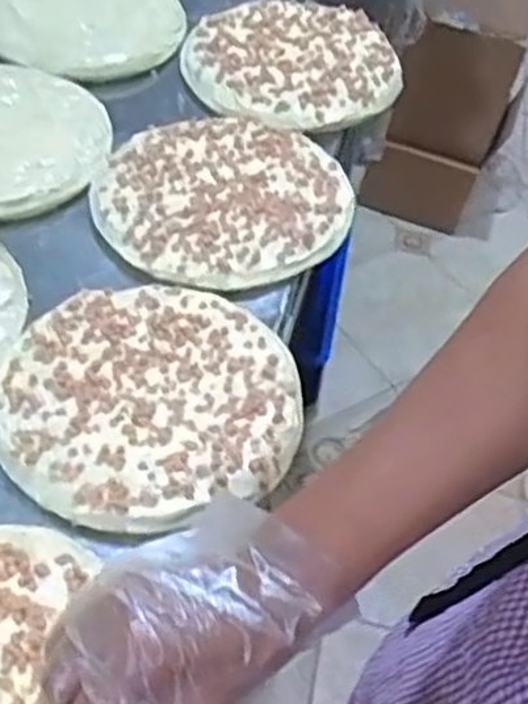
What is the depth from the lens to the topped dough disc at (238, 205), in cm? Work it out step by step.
Edge pixels: (91, 182), (348, 234)
Real size across the view ≈ 21.0 cm
Size in pixels = √((348 − 91)² + (234 − 182)²) = 262 px
Focal length ≈ 870 px
Distance = focal length × real size / size in pixels = 870 × 21.0 / 262 = 69.7 cm
